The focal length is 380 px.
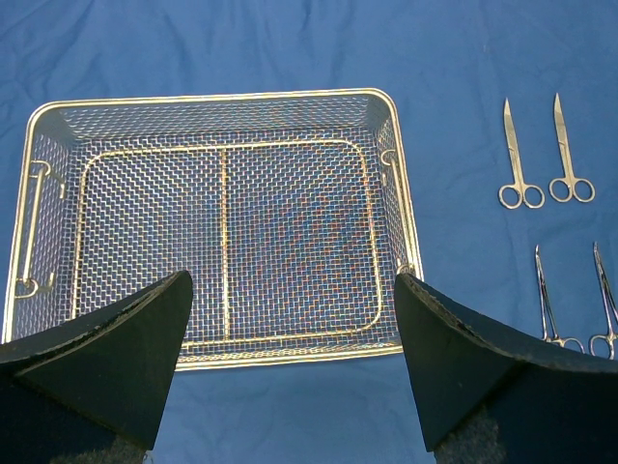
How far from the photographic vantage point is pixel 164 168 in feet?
1.35

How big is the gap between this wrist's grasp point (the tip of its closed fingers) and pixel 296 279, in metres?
0.24

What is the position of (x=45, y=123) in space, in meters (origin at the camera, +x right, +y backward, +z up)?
(-0.250, -0.359, 0.108)

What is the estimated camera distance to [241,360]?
1.003 feet

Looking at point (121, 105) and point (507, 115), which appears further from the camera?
point (507, 115)

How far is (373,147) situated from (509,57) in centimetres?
21.8

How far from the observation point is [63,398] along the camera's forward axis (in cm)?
7.1

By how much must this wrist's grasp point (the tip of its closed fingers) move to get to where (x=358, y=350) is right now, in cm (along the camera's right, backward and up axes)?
(4.7, -16.2, -7.6)

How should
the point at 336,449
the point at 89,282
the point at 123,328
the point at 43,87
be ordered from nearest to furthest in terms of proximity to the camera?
the point at 123,328 → the point at 336,449 → the point at 89,282 → the point at 43,87

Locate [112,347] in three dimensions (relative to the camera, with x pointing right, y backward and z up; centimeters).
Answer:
(-4.6, -8.9, -2.6)

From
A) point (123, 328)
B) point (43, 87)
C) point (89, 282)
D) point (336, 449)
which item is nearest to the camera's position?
point (123, 328)

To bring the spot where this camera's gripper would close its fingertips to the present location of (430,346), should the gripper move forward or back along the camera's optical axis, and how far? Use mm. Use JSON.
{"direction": "back", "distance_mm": 42}

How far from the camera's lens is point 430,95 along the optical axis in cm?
44.6

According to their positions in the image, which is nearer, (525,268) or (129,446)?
(129,446)

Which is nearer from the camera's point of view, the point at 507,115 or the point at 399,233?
the point at 399,233

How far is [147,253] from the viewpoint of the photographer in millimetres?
388

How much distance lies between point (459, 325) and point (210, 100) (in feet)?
1.11

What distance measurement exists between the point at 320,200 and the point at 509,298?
0.726 ft

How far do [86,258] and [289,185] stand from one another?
8.73 inches

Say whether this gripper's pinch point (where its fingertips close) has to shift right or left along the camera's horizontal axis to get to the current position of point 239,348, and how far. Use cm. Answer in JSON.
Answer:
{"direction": "left", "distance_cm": 6.0}

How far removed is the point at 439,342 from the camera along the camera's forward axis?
100 millimetres

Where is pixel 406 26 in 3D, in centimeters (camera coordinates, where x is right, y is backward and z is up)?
(12.3, -46.8, 26.0)

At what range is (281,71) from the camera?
1.460 ft

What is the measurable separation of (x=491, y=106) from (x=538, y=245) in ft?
0.56

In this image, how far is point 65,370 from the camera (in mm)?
72

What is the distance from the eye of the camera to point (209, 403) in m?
0.35

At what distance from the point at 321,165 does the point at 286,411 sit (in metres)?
0.25
